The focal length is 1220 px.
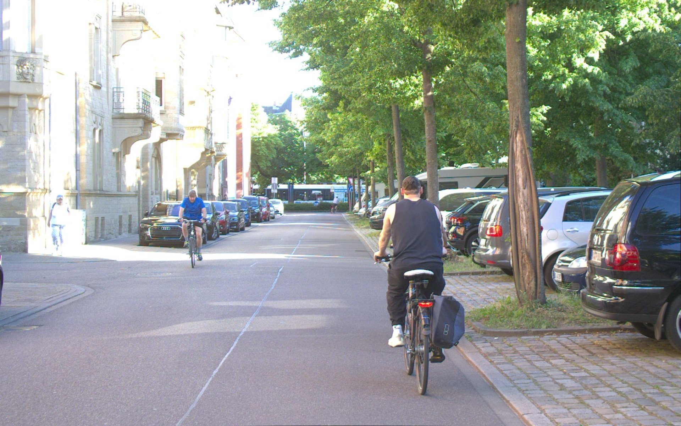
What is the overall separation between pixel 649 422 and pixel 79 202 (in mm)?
25692

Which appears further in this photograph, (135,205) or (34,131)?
(135,205)

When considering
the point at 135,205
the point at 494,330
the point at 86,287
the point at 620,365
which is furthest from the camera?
the point at 135,205

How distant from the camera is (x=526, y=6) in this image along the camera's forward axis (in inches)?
565

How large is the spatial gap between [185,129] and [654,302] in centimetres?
4440

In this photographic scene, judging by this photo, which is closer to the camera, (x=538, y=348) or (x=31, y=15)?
(x=538, y=348)

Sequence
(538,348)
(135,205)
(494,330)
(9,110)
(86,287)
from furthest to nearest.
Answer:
(135,205), (9,110), (86,287), (494,330), (538,348)

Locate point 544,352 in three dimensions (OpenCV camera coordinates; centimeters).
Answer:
(207, 143, 1218)

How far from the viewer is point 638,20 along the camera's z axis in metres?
32.1

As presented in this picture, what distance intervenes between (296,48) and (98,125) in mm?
6947

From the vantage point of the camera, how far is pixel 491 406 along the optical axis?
30.4 feet

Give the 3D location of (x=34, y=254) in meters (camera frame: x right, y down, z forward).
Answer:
(-7.90, 1.19, 31.64)

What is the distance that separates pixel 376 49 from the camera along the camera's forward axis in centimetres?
3016

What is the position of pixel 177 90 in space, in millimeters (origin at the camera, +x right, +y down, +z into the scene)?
(-7205, -5248, 54360)

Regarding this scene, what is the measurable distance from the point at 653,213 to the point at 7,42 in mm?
24798

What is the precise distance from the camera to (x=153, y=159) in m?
53.2

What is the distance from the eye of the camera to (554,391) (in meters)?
9.86

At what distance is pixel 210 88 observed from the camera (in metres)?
65.6

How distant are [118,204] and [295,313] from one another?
90.6 ft

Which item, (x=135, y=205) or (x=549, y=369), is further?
(x=135, y=205)

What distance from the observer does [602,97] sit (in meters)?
33.0

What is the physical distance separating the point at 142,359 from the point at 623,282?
468cm

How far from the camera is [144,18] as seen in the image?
4420cm
